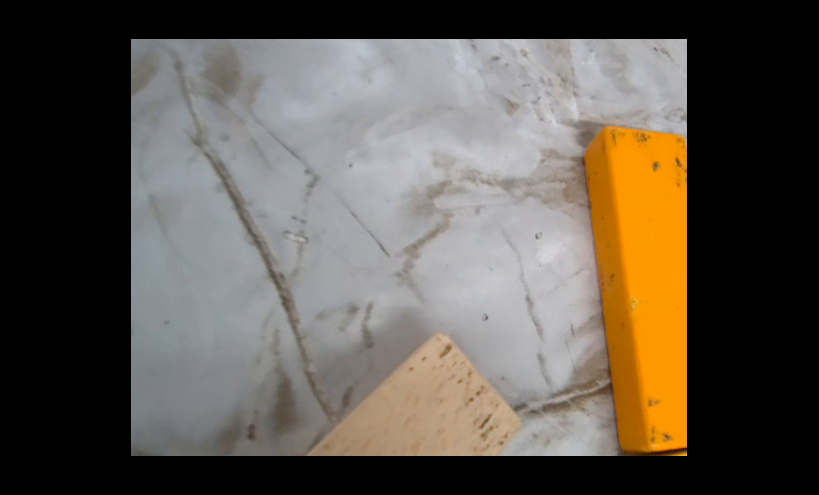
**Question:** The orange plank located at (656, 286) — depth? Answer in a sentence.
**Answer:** The image puts the orange plank located at (656, 286) at a depth of 116 mm.

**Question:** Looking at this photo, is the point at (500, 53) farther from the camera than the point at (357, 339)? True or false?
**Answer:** true

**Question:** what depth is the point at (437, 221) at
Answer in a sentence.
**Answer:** Relative to the camera, the point at (437, 221) sits at a depth of 130 mm.

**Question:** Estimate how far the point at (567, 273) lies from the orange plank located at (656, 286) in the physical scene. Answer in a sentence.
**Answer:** The straight-line distance between the orange plank located at (656, 286) and the point at (567, 273) is 26 mm.

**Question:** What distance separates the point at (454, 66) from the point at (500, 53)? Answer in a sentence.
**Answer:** The point at (454, 66) and the point at (500, 53) sit about 16 mm from each other.

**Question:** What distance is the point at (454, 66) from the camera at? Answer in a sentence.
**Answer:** The range from the camera to the point at (454, 66) is 148 mm.

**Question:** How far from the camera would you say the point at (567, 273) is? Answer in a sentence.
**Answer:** Looking through the camera, the point at (567, 273) is about 130 mm away.

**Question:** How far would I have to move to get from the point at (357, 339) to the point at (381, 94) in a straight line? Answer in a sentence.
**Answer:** The vector from the point at (357, 339) to the point at (381, 94) has a length of 65 mm.

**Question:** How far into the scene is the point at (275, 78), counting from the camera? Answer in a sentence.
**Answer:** The point at (275, 78) has a depth from the camera of 139 mm.

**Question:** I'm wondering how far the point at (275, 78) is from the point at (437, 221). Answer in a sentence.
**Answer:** The Euclidean distance from the point at (437, 221) to the point at (275, 78) measures 53 mm.

